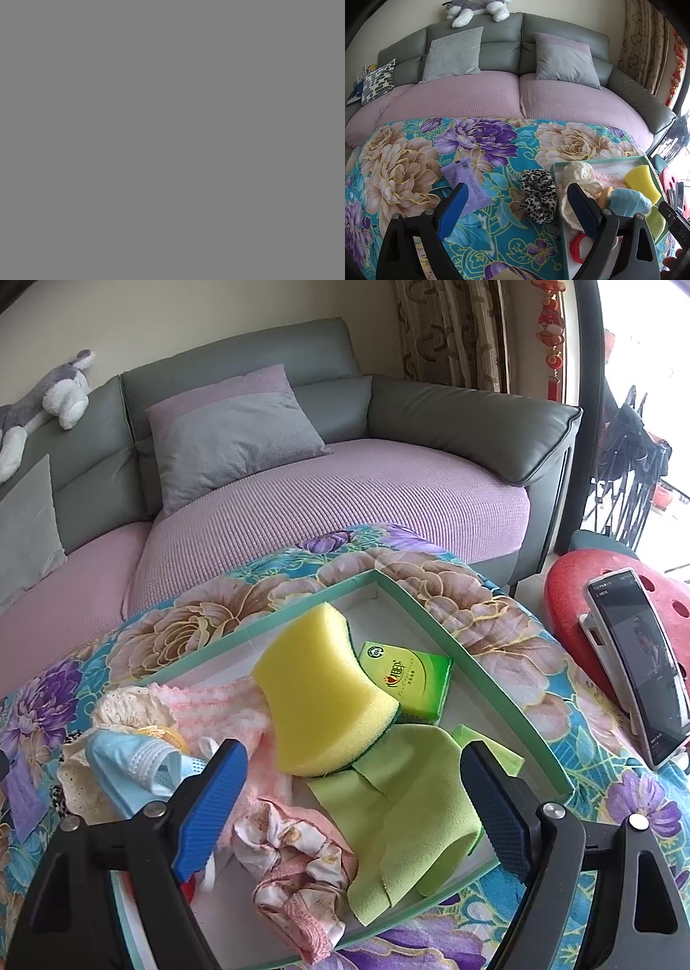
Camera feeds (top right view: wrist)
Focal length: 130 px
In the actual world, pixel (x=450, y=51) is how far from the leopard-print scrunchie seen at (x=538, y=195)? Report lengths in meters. around 0.86 meters
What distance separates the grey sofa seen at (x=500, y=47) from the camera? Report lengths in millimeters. around 684 millimeters
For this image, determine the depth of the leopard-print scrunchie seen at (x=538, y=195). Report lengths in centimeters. around 20 centimeters
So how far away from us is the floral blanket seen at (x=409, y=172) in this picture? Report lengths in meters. around 0.22 meters
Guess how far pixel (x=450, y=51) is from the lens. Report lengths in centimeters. around 56 centimeters
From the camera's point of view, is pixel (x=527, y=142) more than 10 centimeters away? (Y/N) Y
